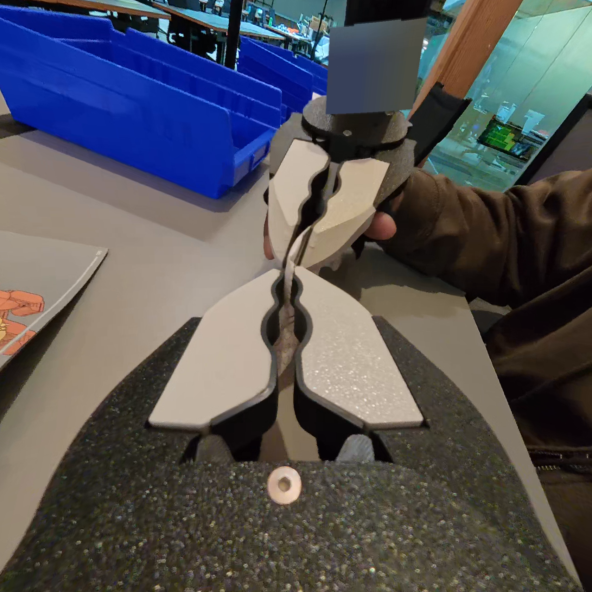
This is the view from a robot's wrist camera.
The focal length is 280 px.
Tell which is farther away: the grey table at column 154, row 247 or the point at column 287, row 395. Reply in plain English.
That's the grey table at column 154, row 247.
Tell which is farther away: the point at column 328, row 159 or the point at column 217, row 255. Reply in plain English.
That's the point at column 217, row 255.
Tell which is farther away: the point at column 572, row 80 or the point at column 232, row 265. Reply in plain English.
That's the point at column 572, row 80.
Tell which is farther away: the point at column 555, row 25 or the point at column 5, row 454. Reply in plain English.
That's the point at column 555, row 25.
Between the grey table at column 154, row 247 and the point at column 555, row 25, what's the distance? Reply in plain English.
About 4.600 m.
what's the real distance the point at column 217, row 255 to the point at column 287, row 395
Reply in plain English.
About 0.153 m apart.
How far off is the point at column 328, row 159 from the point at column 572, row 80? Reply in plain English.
Close to 3.912 m.
